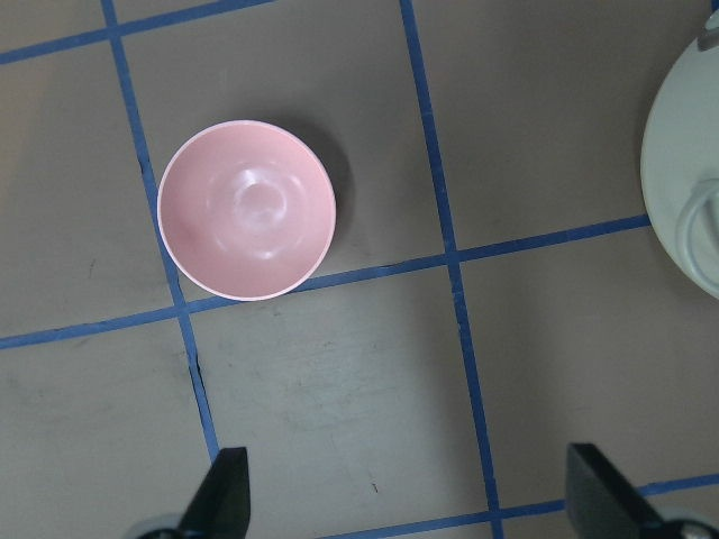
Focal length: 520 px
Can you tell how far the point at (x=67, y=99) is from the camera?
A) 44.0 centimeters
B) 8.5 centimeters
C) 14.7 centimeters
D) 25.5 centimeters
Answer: A) 44.0 centimeters
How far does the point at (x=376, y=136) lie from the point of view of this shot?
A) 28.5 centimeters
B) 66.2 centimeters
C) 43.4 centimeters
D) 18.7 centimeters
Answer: C) 43.4 centimeters
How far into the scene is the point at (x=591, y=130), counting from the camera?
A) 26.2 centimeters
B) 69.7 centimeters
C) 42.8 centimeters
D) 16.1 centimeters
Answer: C) 42.8 centimeters
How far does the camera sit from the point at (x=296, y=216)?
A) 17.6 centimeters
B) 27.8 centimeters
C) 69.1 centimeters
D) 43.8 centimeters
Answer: D) 43.8 centimeters
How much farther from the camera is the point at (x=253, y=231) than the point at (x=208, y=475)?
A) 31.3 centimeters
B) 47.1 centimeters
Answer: A) 31.3 centimeters
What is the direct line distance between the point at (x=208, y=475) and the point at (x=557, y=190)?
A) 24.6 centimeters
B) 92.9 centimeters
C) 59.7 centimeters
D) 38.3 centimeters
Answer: D) 38.3 centimeters
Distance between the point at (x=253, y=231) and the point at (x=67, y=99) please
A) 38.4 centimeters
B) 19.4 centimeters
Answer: B) 19.4 centimeters
